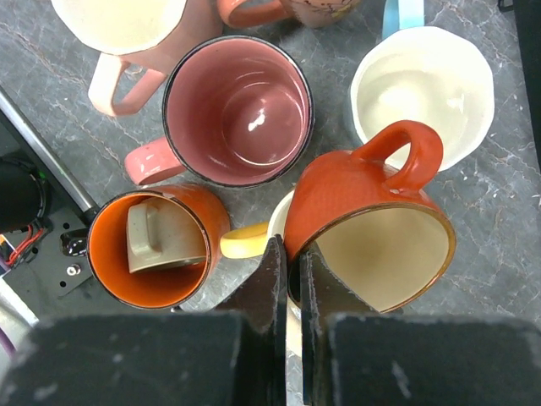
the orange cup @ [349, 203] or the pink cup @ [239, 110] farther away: the pink cup
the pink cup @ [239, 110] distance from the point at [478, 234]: 24.1 cm
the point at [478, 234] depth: 31.7 cm
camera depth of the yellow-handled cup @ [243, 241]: 24.6 cm
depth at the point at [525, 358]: 3.0 cm
